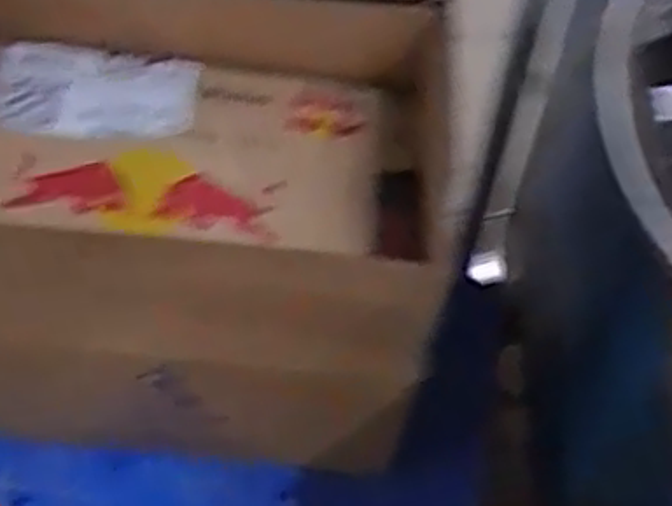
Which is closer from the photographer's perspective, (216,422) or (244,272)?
(244,272)

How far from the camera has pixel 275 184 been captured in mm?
918

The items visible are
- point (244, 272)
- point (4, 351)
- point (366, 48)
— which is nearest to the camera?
point (244, 272)

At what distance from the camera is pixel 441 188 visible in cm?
91.2

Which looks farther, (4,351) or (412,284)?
(4,351)

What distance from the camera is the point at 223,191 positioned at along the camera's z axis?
0.906 meters

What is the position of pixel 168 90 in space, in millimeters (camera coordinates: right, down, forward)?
(-155, -151, 951)

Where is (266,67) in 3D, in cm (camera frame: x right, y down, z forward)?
(-6.6, -17.5, 97.7)

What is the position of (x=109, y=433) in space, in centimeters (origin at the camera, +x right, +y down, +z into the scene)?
(-22.7, 18.0, 101.1)

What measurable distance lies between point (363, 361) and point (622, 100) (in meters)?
0.335

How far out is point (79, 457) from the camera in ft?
3.414

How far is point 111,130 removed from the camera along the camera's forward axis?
36.55 inches

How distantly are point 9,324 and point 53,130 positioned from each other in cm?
19.3

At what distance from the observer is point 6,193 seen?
90.4cm

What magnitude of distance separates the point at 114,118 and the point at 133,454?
35.1 cm

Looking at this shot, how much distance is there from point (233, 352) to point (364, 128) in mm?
252

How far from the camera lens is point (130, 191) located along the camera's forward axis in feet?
2.944

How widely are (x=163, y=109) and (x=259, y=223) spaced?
14.4 cm

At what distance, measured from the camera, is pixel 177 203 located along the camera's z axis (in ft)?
2.927

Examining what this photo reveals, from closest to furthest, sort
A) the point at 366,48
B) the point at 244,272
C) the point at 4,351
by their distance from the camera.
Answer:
the point at 244,272, the point at 4,351, the point at 366,48

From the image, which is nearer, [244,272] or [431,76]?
[244,272]

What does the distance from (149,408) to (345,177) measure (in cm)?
28.2

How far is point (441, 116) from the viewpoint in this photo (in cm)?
93.0
